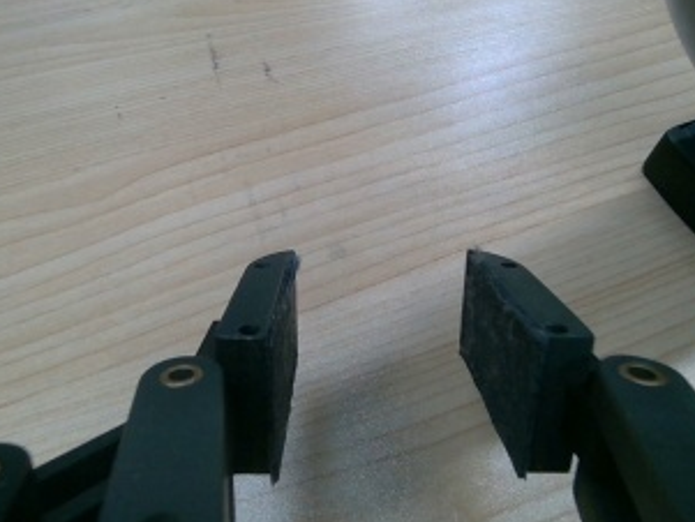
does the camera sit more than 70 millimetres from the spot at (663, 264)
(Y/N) Y
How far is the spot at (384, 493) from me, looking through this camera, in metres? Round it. about 0.12 metres
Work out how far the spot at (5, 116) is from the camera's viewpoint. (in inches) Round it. about 8 inches
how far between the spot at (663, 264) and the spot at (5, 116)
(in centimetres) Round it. about 25 centimetres
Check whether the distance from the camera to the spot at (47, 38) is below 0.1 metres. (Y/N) N
